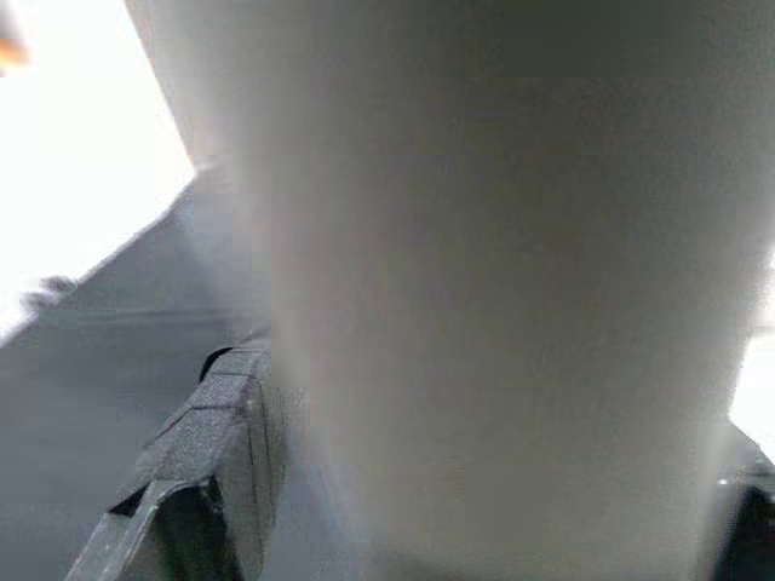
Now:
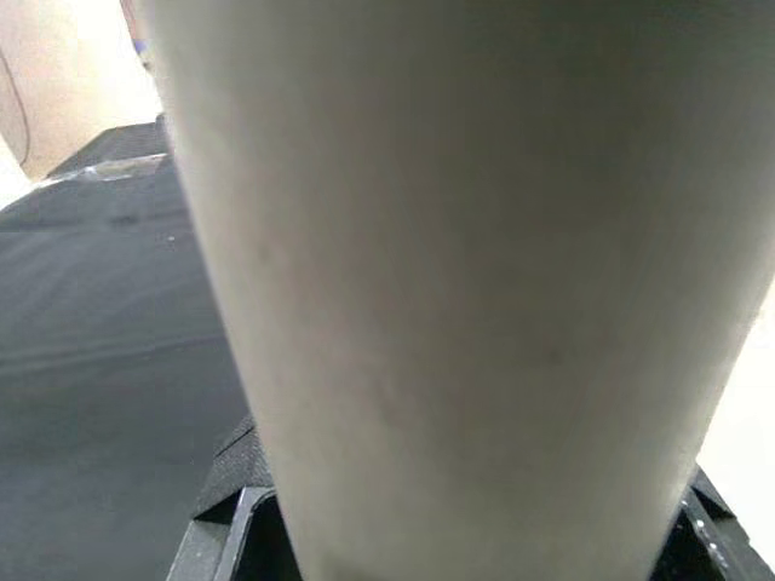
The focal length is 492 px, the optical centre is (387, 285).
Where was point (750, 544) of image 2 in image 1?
out of view
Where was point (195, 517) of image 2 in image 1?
on the gripper
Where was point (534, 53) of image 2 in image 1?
out of view
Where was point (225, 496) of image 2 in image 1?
on the gripper
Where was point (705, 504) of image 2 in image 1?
on the gripper
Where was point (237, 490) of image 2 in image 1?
on the gripper
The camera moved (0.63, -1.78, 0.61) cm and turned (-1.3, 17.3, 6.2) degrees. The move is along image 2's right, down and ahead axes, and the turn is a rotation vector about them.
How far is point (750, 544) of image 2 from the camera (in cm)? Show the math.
Match in image 1: out of view, so can't triangulate
Estimated depth ~ 6.0 cm
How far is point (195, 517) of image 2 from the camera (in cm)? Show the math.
Match in image 1: it moves with the camera, so can't triangulate
Estimated depth ~ 6.3 cm
